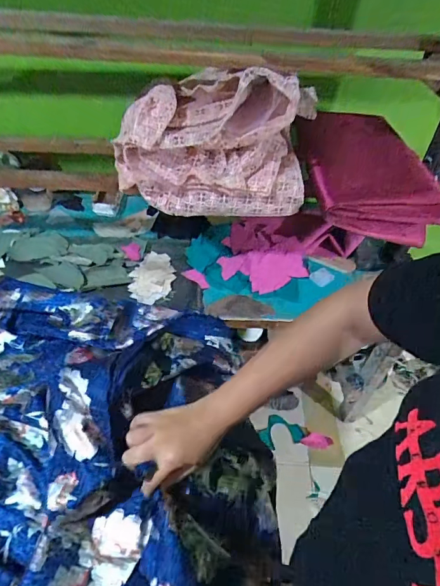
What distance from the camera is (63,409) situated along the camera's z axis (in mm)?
480

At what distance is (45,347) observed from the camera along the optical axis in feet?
2.088

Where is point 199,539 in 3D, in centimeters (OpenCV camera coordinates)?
(-2.6, 30.6, 49.2)

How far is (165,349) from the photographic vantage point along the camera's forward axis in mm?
600

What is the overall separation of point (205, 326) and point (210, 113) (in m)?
0.356

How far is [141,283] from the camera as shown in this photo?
886mm

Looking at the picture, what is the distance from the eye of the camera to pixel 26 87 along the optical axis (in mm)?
936

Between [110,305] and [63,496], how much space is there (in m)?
0.318

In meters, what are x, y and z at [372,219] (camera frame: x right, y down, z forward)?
(0.271, -0.130, 0.705)

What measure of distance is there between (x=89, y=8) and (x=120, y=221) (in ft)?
1.522

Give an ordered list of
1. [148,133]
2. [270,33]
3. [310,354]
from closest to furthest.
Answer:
1. [310,354]
2. [148,133]
3. [270,33]

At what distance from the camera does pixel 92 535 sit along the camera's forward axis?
0.472m

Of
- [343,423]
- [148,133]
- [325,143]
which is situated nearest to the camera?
[148,133]

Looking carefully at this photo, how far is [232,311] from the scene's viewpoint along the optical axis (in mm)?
893

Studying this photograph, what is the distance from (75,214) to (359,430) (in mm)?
1137

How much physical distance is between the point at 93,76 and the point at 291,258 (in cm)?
60.4

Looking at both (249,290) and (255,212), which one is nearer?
(255,212)

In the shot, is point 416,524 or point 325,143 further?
point 325,143

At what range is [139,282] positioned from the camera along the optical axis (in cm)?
88.9

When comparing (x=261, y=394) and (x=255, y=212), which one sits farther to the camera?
(x=255, y=212)

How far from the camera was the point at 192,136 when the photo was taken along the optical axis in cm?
62.2

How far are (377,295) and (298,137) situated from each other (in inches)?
23.03

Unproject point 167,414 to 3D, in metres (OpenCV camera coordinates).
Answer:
(-0.063, 0.147, 0.480)
